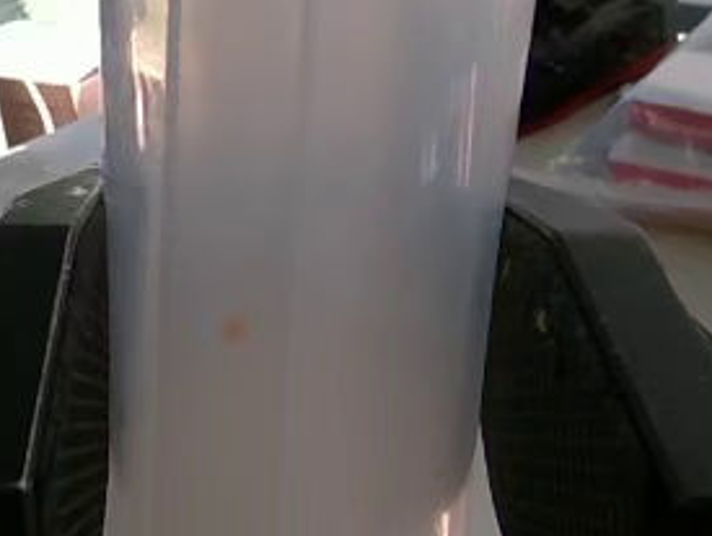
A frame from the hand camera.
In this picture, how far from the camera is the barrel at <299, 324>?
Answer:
about 8.2 cm
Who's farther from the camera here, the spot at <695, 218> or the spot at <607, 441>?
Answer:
the spot at <695, 218>
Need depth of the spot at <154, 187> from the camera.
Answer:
about 8.1 cm
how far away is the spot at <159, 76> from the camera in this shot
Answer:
about 7.8 cm
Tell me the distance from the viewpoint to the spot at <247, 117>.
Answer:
about 7.7 cm
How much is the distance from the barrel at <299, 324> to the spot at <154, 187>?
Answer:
about 1.6 cm
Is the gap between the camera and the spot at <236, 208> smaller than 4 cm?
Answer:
no
